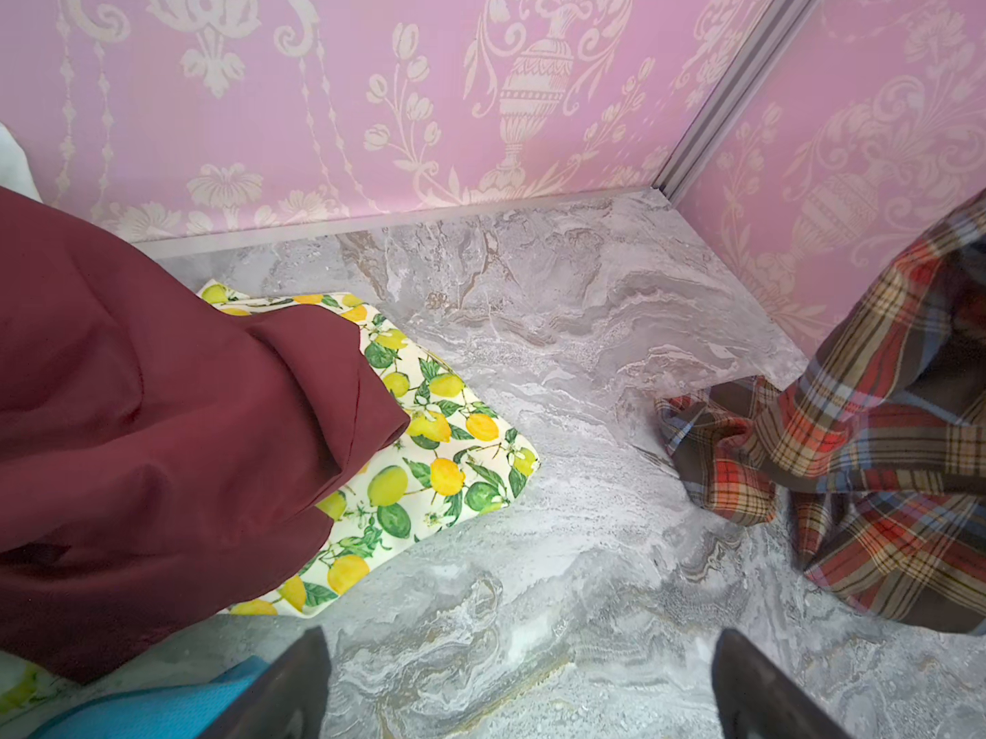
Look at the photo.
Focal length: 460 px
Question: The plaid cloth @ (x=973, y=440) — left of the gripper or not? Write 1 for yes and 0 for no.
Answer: 0

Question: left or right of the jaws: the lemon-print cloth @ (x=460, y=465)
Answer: left

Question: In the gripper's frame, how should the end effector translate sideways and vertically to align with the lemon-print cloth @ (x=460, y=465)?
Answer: 3.6 cm left; 8.3 cm down

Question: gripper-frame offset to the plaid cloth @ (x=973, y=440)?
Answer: 28.3 cm right; 6.6 cm down; 17.8 cm forward

